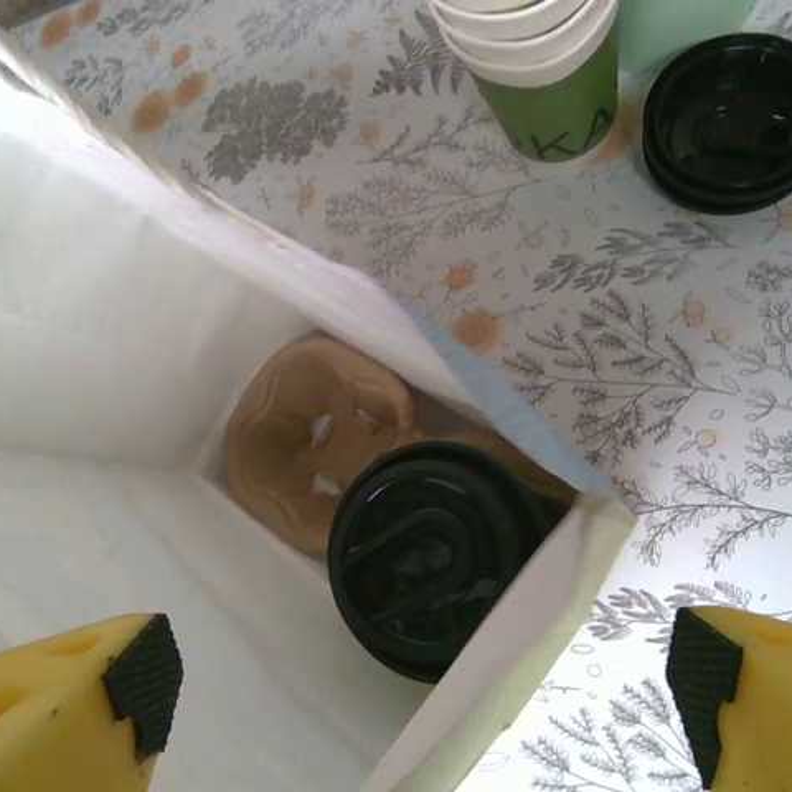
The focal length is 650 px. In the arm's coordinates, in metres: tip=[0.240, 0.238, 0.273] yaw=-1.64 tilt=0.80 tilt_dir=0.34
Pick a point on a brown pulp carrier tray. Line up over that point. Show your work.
Brown pulp carrier tray: pixel (306, 438)
Where the gripper would land: (616, 593)
Gap right in the picture ≈ -0.153 m
Gap up in the picture ≈ 0.086 m
Picture right, in the arm's axes = (cos(yaw), sin(yaw)) = (cos(-1.64), sin(-1.64)) = (-0.069, -0.998)
Picture up, in the arm's axes = (-sin(yaw), cos(yaw)) = (0.998, -0.069)
Move = gap right * picture right + gap up * picture up = -0.153 * (-0.069, -0.998) + 0.086 * (0.998, -0.069) = (0.096, 0.147) m
New position = tip + move = (0.240, 0.238) + (0.096, 0.147) = (0.336, 0.385) m
Length of the move = sqrt(0.096^2 + 0.147^2) = 0.176 m
Lined up before the move (within 0.02 m)? 0.176 >= 0.02, so no
